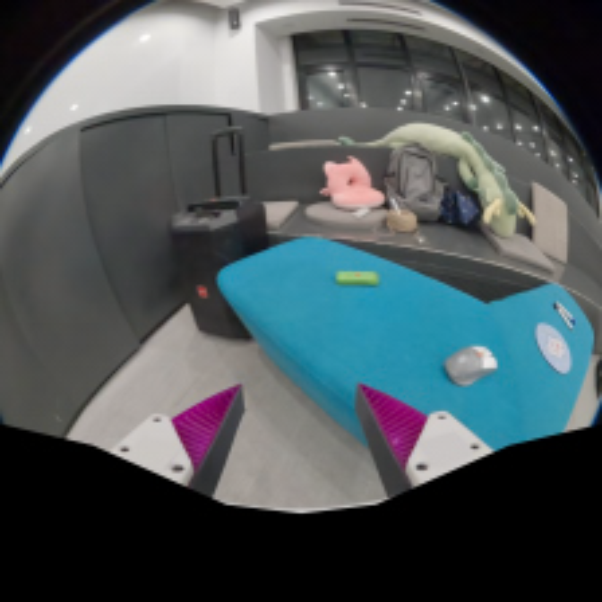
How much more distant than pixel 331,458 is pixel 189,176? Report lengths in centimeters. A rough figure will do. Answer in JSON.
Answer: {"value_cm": 45}
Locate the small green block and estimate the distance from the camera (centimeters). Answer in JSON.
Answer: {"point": [353, 272], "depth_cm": 63}
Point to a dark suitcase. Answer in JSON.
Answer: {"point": [216, 256]}
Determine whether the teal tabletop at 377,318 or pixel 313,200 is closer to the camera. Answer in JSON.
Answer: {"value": "teal tabletop at 377,318"}
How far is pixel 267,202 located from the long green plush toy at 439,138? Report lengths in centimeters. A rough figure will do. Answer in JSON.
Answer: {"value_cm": 120}
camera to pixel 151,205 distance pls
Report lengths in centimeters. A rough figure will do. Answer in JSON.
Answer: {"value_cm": 90}
